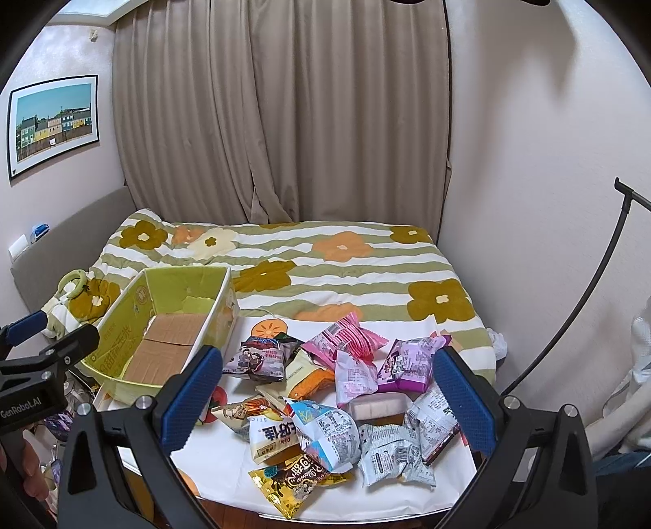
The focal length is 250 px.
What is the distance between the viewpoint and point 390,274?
37.43 inches

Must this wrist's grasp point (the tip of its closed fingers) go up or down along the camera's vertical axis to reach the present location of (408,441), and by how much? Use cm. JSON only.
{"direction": "down", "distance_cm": 16.5}

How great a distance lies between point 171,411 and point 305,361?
0.333 m

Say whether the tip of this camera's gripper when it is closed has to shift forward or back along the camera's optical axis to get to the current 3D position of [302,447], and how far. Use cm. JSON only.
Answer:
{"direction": "forward", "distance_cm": 12.2}

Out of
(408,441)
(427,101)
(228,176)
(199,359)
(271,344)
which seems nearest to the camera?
(199,359)

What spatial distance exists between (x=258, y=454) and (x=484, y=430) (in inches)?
10.45

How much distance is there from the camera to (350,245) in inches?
44.92

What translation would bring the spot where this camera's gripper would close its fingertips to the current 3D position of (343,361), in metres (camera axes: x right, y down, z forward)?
(0.025, 0.092, 0.238)

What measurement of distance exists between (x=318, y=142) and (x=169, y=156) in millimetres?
944

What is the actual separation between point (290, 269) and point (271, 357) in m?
0.656

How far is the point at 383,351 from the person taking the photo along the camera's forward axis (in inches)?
17.70

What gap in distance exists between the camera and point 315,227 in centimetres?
127.3

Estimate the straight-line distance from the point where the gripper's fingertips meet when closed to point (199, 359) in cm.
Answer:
6.6

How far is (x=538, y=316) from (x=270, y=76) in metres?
1.587

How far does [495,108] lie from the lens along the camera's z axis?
0.644m

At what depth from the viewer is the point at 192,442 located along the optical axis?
11.25 inches

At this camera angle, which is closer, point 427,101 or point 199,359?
point 199,359

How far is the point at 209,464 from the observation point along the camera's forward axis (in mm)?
260

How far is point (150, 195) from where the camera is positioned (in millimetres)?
1317

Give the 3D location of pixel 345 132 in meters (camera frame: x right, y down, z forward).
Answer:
(0.106, -0.782, 1.179)

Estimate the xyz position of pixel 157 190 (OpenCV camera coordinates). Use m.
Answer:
(-1.097, -0.570, 1.285)

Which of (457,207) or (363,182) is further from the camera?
(363,182)

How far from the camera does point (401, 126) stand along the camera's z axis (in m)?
1.153

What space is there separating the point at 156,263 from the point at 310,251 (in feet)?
2.494

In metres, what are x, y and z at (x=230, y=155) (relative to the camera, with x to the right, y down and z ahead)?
(-0.536, -0.689, 1.214)

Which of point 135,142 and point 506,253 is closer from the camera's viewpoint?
point 506,253

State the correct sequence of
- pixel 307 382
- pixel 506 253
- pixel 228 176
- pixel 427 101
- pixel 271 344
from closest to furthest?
pixel 307 382
pixel 271 344
pixel 506 253
pixel 427 101
pixel 228 176
